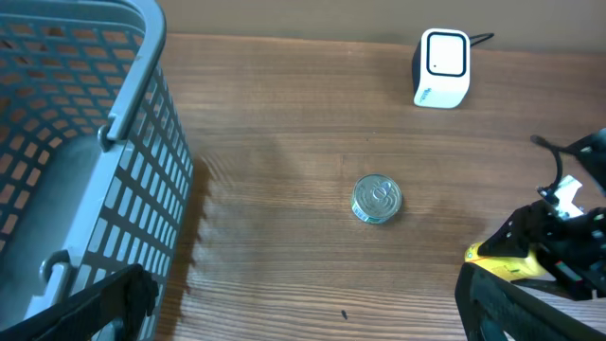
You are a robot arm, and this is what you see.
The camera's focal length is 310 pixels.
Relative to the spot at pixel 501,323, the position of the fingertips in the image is higher.
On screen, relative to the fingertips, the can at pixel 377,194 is higher.
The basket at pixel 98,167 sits 20 centimetres from the gripper's fingertips.
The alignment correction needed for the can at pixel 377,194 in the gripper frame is 11 centimetres right and 17 centimetres down.
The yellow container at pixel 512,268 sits 39 centimetres from the gripper's fingertips.
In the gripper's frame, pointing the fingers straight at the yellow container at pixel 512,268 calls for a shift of 26 centimetres right and 20 centimetres down.
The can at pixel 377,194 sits 40 centimetres from the gripper's fingertips.
